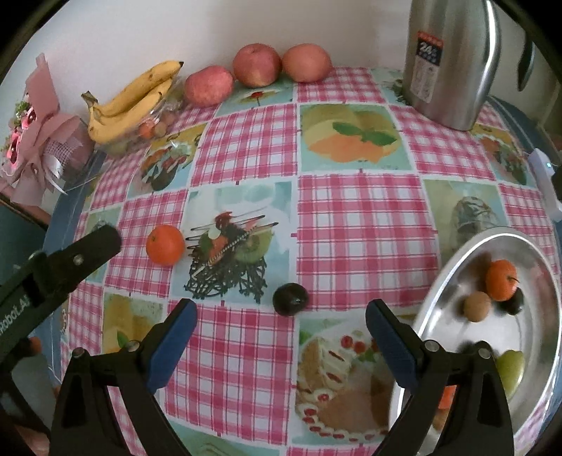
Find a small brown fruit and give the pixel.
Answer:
[476,306]

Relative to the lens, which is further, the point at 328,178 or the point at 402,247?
the point at 328,178

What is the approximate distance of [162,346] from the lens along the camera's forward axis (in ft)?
0.220

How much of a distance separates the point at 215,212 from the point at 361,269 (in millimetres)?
144

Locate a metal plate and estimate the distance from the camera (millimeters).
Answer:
(456, 259), 113 millimeters

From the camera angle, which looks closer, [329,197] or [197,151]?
[329,197]

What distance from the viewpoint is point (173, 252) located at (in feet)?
0.576

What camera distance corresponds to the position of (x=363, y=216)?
0.561 feet

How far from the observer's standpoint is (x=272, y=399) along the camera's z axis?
13.5 centimetres

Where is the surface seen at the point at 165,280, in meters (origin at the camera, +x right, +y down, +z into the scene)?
(-0.114, 0.039, 0.190)

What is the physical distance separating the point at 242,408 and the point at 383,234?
0.185 m

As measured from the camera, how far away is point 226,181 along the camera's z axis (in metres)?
0.213

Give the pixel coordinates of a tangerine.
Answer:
(502, 280)

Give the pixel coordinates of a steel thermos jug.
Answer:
(453,59)

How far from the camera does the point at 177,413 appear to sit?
0.454 feet

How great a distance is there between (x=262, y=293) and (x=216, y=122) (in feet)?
0.778

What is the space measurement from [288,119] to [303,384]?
0.882 ft

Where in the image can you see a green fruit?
[511,368]

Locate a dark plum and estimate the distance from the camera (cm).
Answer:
(290, 299), 14.2 cm

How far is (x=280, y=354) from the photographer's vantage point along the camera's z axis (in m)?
0.149

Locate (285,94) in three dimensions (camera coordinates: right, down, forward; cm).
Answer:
(0.7, -20.7, 25.3)

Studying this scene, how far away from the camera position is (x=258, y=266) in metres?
0.176

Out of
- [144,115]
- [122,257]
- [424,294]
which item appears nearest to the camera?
[424,294]
